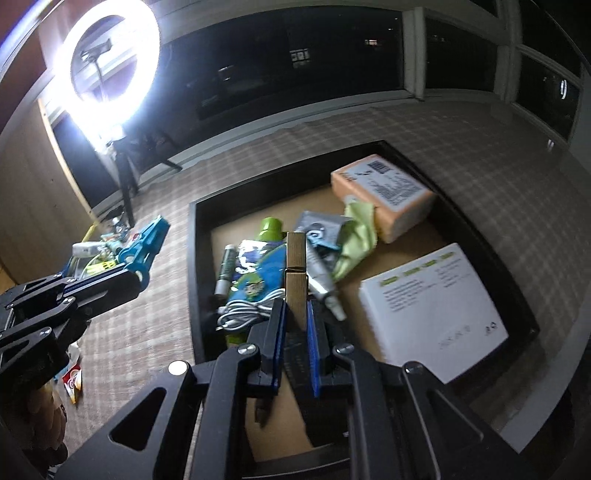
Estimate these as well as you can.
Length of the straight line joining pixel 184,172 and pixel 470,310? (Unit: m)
0.578
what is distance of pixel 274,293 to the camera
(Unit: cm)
21.5
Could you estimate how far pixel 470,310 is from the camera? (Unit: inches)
6.3
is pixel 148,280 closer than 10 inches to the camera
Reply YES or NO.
YES.
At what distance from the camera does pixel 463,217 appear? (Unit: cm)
20.9
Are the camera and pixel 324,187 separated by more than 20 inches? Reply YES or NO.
NO.
